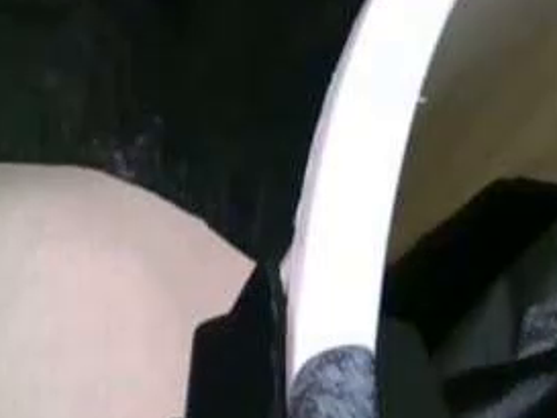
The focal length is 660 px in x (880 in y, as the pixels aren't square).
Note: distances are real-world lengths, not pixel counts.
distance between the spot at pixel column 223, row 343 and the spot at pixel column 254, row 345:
0.6 centimeters.
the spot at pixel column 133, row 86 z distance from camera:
34.1 centimeters.
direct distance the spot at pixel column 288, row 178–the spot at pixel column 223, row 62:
6.1 centimeters.
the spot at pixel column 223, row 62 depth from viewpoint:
33.8 centimeters.
